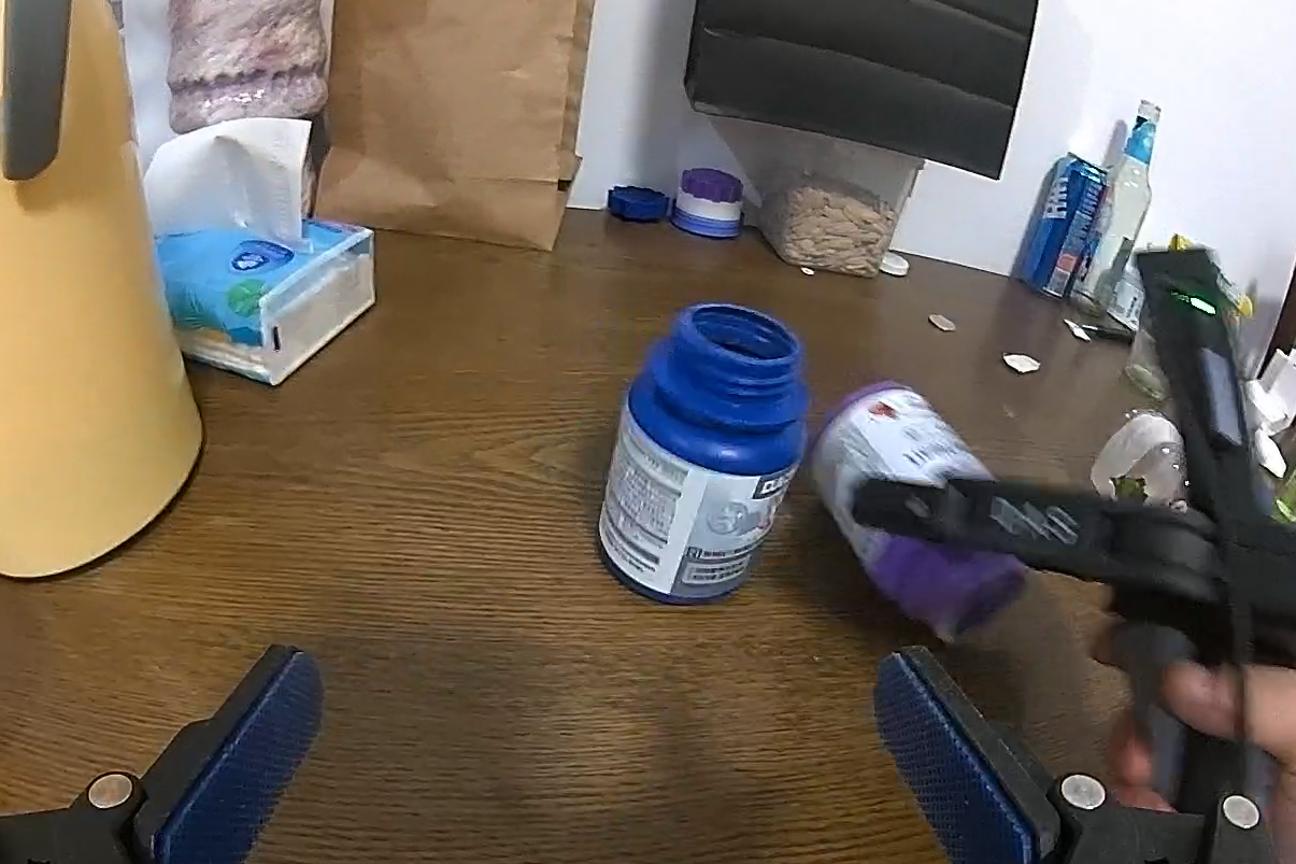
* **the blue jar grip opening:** 0.058 m
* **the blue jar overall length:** 0.107 m
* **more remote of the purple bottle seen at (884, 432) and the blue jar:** The purple bottle
